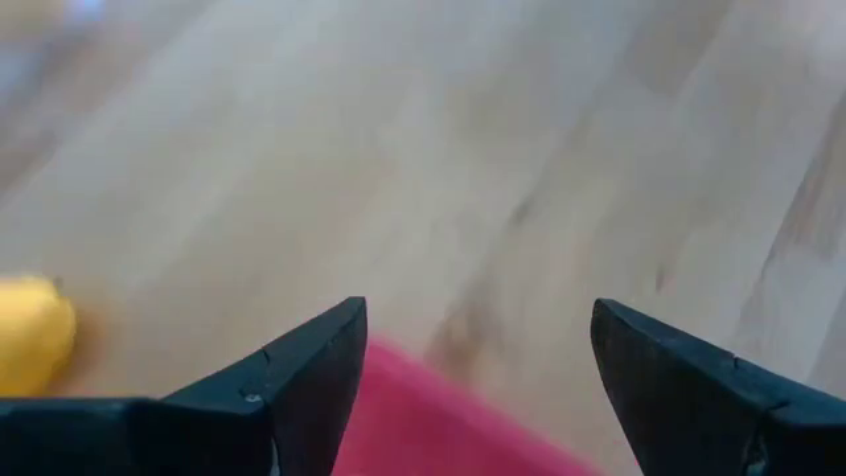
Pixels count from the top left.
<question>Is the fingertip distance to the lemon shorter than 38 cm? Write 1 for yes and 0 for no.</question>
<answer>1</answer>
